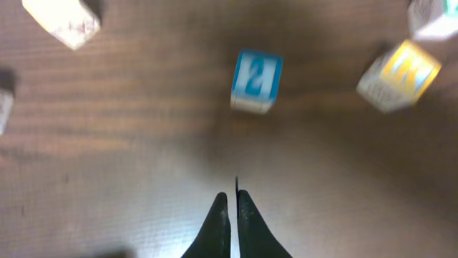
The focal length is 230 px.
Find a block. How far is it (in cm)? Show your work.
Location: (260, 65)
Edge pixels: (234, 78), (278, 86)
Apparent size = sqrt((278 - 234)**2 + (86 - 78)**2) = 45 px
Physical size ~ 3.0 cm
Distance = focal length * physical size / apparent size = 230 * 3.0 / 45 = 15.3 cm
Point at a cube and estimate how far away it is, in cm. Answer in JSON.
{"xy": [66, 17], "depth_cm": 15.8}
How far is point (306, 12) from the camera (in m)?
0.196
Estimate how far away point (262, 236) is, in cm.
6.2
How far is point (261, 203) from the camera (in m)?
0.174
